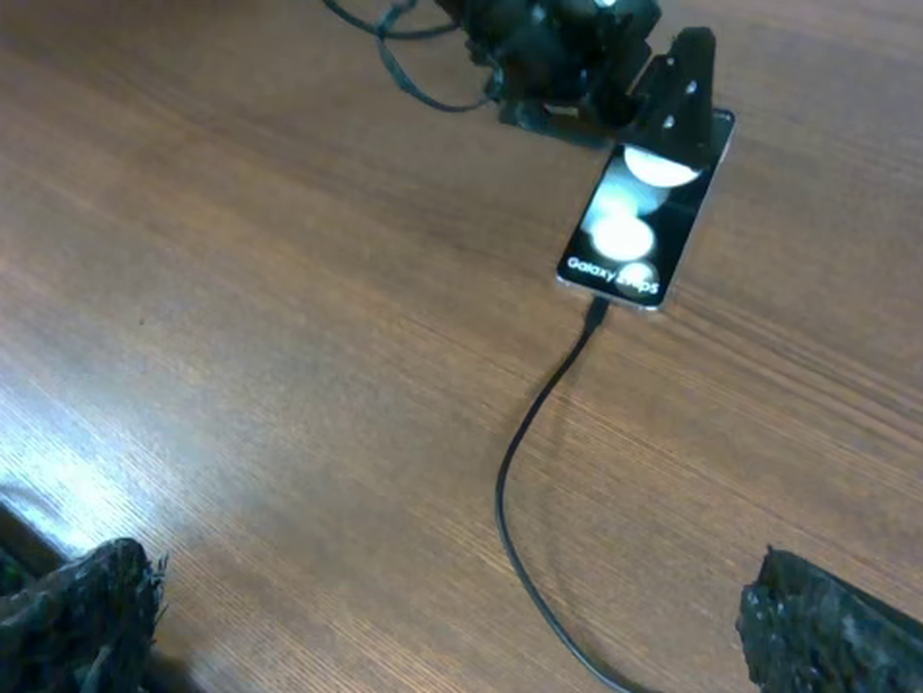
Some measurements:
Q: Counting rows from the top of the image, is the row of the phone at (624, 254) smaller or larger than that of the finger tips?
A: Smaller.
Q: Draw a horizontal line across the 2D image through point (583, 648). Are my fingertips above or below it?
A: Above.
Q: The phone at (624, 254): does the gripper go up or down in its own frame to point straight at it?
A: Down.
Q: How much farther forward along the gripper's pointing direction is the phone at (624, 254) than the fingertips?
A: 13.0 in.
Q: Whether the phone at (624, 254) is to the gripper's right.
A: Yep.
